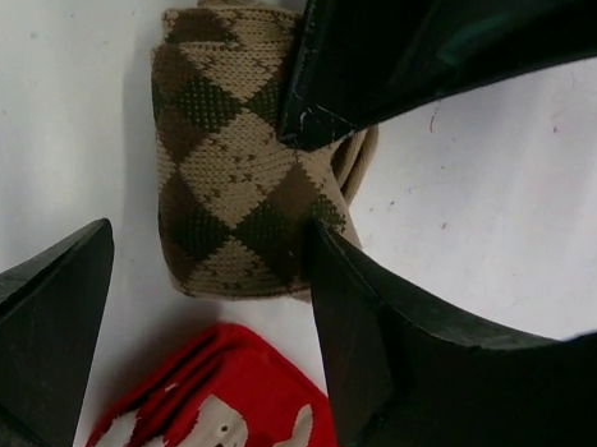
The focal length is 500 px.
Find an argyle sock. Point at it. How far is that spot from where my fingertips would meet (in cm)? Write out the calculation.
Where the fingertips would meet: pixel (208, 233), depth ≈ 14.9 cm
Argyle sock: pixel (235, 187), depth ≈ 13.8 cm
Forward = object depth − fingertip depth = 13.8 − 14.9 = -1.1 cm
Right of the fingertips ≈ 0.8 cm
Down from the fingertips ≈ -1.4 cm
Distance = √(forward² + right² + down²) = √((-1.1)² + 0.8² + (-1.4)²) = 2.0 cm
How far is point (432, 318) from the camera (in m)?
0.078
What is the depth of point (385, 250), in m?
0.218
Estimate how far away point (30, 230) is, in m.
0.171
